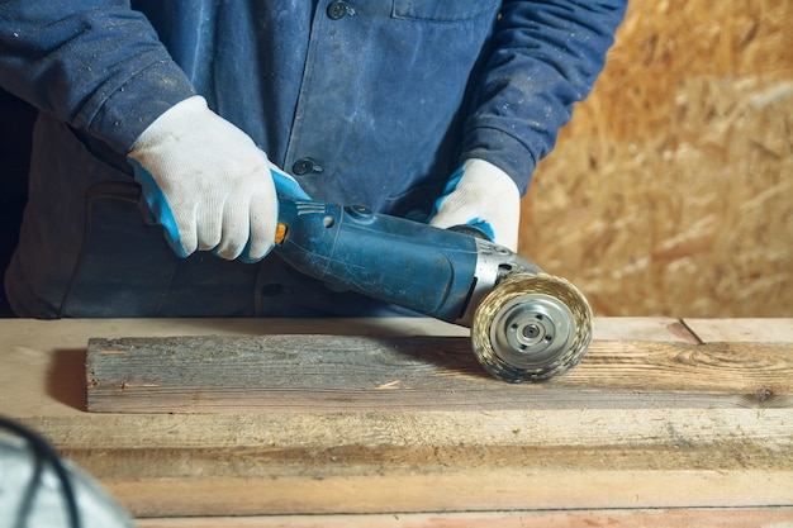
Am I right that the white work glove at 208,184 is wider than 4.9 centimetres? yes
10 centimetres of clearance, enough for the blue grinder body at 381,256? yes
